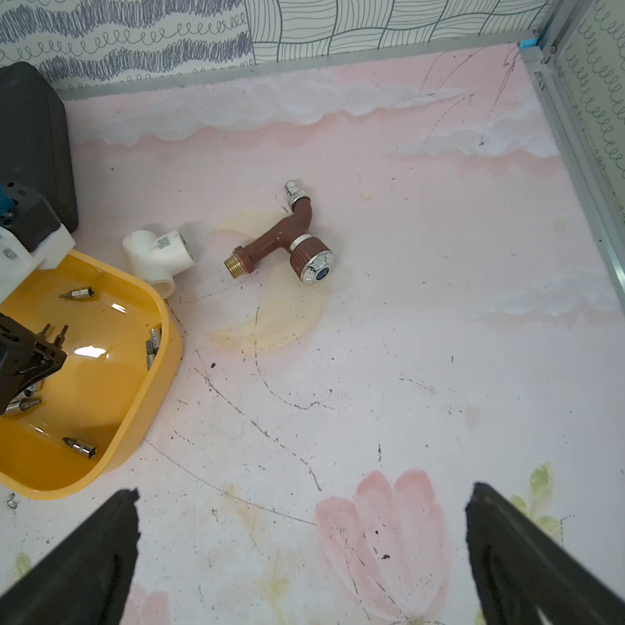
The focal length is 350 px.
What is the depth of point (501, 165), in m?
0.385
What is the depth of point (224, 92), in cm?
43.8
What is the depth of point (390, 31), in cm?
45.1
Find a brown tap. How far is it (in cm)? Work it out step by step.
Position in the image: (311, 259)
Edges: (267, 231), (324, 277)
Apparent size = sqrt((324 - 267)^2 + (277 - 231)^2) = 73 px
Real size ≈ 7.2 cm
Depth = focal length * real size / apparent size = 350 * 7.2 / 73 = 34.5 cm
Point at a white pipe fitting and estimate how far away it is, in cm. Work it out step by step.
Position in the image: (159, 257)
Edges: (130, 233), (180, 272)
Apparent size = sqrt((180 - 130)^2 + (272 - 233)^2) = 63 px
Real size ≈ 6.0 cm
Depth = focal length * real size / apparent size = 350 * 6.0 / 63 = 33.3 cm
